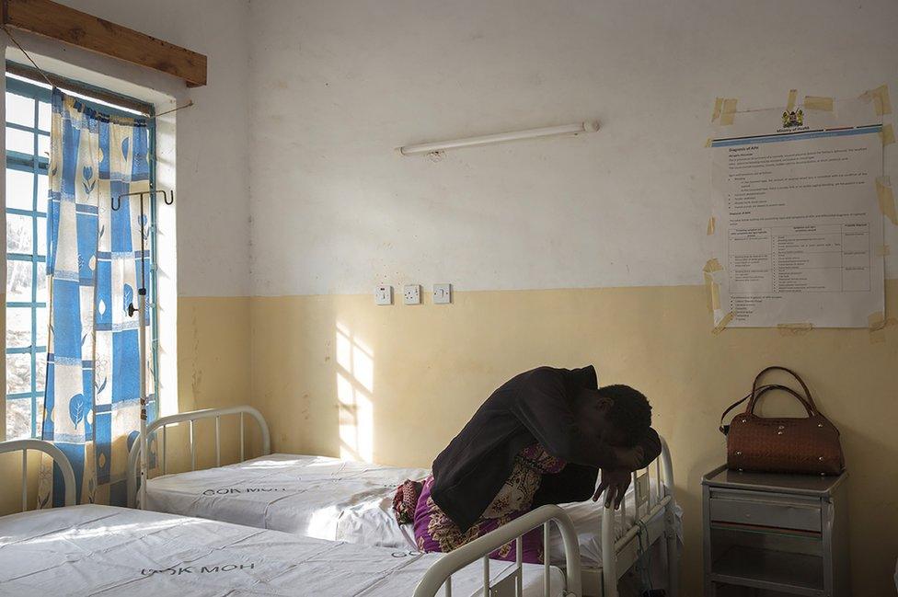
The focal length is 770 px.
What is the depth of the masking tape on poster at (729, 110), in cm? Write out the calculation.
Endpoints: (730, 98), (727, 124)
Actual size ≈ 12.0 cm
Size in pixels = √((730 - 727)² + (124 - 98)²) = 26 px
Depth = focal length × actual size / size in pixels = 770 × 12.0 / 26 = 355.4 cm
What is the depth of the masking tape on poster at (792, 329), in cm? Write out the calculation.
Endpoints: (777, 330), (813, 329)
Actual size ≈ 15.8 cm
Size in pixels = √((813 - 777)² + (330 - 329)²) = 36 px
Depth = focal length × actual size / size in pixels = 770 × 15.8 / 36 = 337.9 cm
